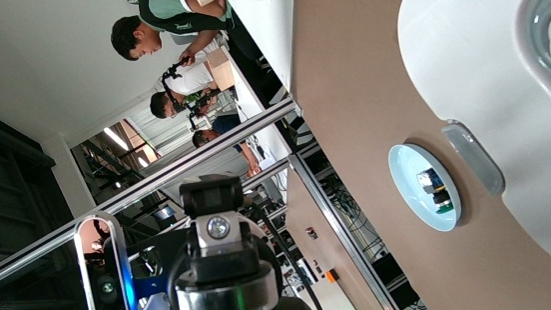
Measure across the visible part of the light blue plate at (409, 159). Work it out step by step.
Physical span ~ 17.8 cm
Edges: (398, 145), (453, 227)
Span in the image = sqrt((453 - 398)**2 + (227 - 145)**2) = 99 px
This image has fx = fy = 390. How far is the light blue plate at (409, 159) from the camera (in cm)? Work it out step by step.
Depth = focal length * physical span / span in the image = 390 * 17.8 / 99 = 70.1 cm
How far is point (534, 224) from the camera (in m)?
0.262
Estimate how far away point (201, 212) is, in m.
0.149
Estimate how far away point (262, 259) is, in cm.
16.7
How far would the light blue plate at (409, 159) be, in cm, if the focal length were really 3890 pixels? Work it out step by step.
Depth = focal length * physical span / span in the image = 3890 * 17.8 / 99 = 699.4 cm
